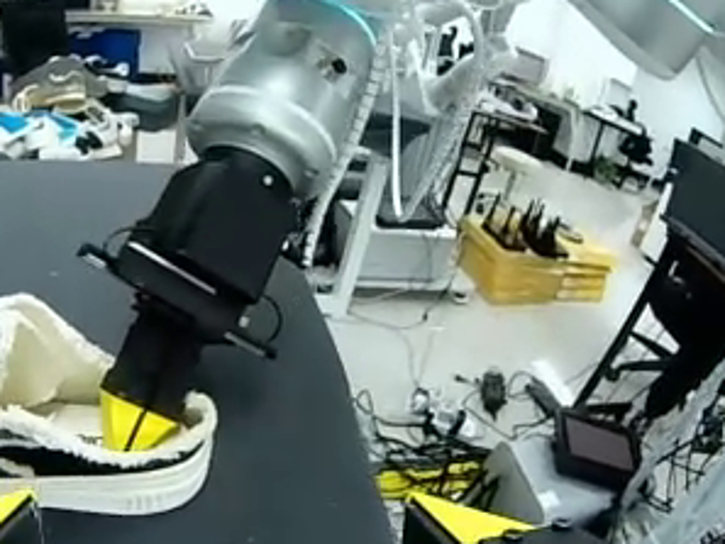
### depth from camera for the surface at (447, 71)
1908 millimetres

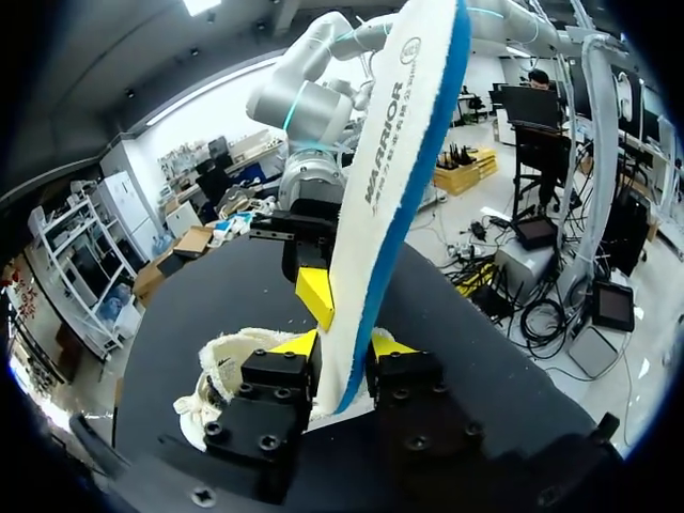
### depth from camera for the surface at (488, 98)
4411 millimetres

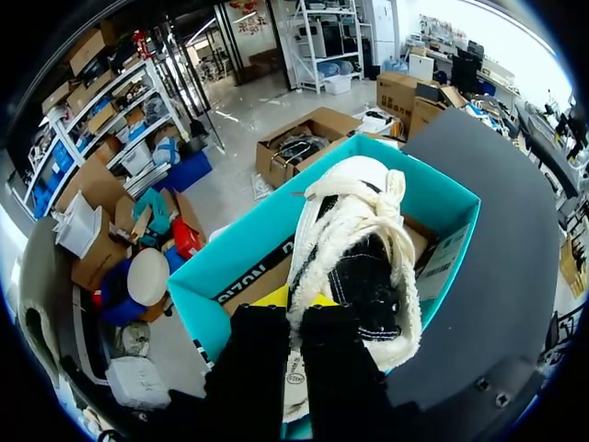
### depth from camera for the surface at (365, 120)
1443 millimetres

